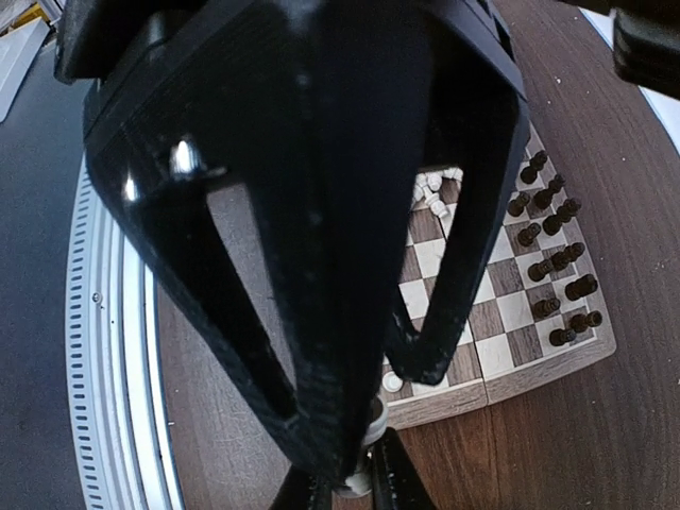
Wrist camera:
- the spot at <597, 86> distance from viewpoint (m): 0.394
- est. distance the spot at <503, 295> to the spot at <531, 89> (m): 0.288
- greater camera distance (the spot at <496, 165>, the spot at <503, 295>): spot at <503, 295>
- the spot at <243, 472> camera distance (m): 0.271
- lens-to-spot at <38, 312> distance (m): 0.319
